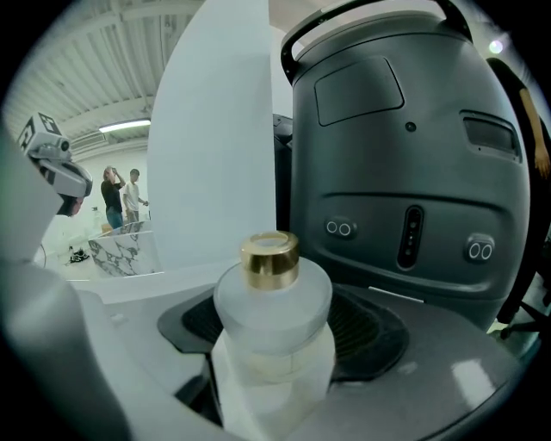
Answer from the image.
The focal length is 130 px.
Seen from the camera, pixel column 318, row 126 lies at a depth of 20.7 cm.
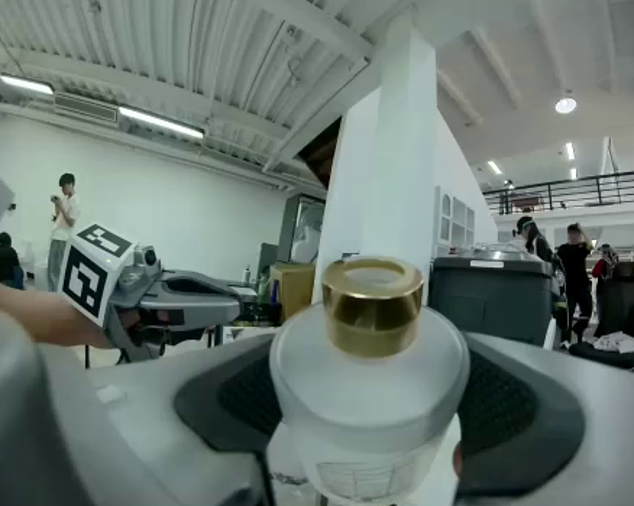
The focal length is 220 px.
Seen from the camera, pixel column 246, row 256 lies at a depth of 372.6 cm.
